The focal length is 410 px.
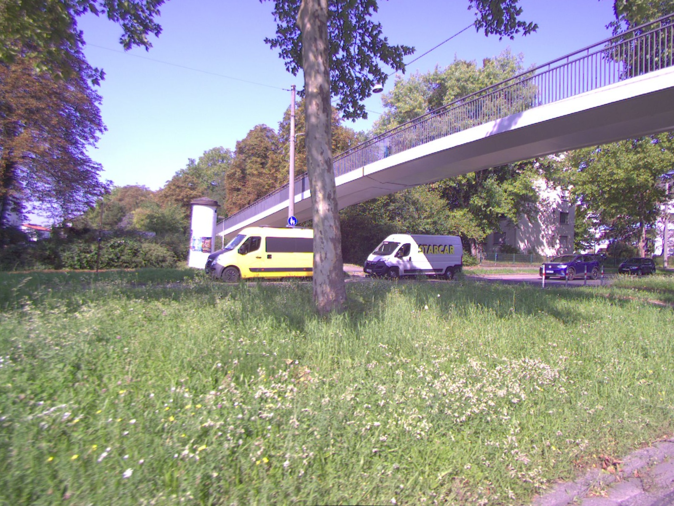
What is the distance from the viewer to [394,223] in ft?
95.8

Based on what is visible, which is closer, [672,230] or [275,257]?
[275,257]

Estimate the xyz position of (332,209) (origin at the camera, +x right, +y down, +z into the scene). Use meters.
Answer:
(-0.05, -0.57, 5.63)

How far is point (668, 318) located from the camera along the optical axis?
279 inches

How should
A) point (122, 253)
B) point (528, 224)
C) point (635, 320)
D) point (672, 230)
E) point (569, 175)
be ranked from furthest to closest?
point (672, 230)
point (528, 224)
point (569, 175)
point (122, 253)
point (635, 320)

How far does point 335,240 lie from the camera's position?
5.68 m

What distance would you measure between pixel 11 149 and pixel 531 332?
26.0 m

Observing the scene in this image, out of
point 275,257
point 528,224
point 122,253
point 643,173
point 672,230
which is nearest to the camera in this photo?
point 275,257

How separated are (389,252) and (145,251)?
1316 centimetres

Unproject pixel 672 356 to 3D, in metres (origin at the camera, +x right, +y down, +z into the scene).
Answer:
(4.10, 1.22, 4.86)

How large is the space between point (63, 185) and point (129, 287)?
1667cm

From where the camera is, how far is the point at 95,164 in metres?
26.1

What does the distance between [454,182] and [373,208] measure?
467 inches

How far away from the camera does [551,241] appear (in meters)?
48.6

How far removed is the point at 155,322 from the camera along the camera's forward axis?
5.16 metres

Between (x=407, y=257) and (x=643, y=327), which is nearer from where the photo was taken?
(x=643, y=327)

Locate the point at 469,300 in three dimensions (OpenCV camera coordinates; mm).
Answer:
(2164, 748, 6685)

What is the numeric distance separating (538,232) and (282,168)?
3039 cm

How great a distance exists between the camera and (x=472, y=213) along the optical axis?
122 ft

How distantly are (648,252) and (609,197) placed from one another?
111ft

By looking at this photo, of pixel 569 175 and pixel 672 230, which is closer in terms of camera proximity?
pixel 569 175

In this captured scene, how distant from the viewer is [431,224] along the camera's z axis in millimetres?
32250

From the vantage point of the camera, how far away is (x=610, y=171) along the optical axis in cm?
3719
